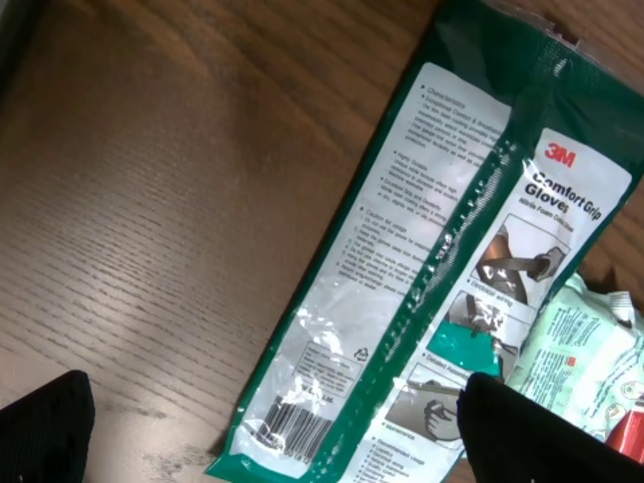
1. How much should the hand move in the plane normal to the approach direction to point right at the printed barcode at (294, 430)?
Adjust 0.013 meters to the right and 0.136 meters down.
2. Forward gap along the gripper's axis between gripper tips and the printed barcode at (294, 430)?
0.107 meters from the fingertips.
